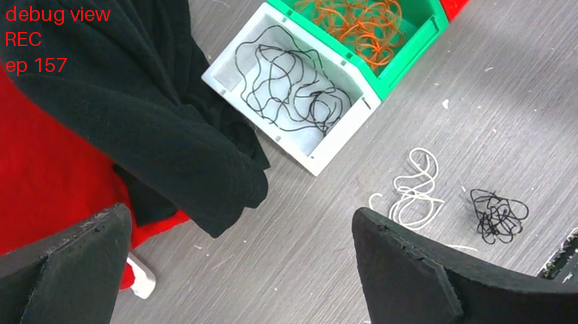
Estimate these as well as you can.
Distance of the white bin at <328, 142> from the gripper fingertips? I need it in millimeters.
Estimated at 315 millimeters.
